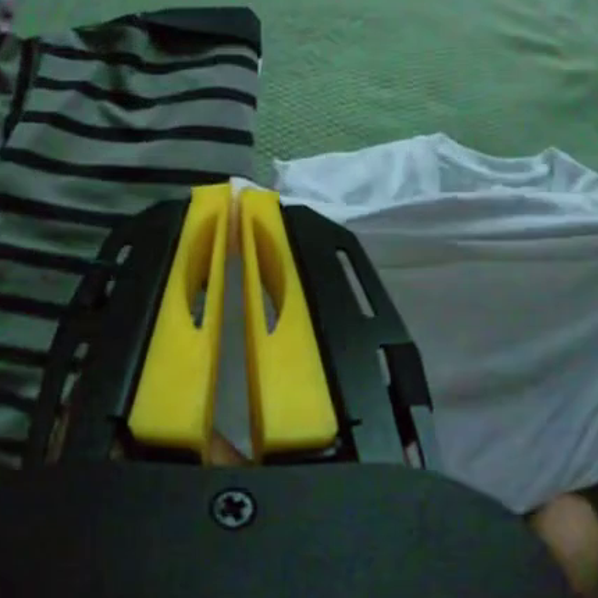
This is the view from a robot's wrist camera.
### nearer the camera? point x=60, y=11 or point x=538, y=104
point x=60, y=11

### What's the camera depth reading for point x=326, y=98? Use meters. Digits only.
0.364

### Tell me which of point x=252, y=54 and point x=38, y=319 is more distant from the lens.
point x=252, y=54

### Point x=199, y=56 vs point x=550, y=77: is the first one farther from the camera? Yes or no?
No.

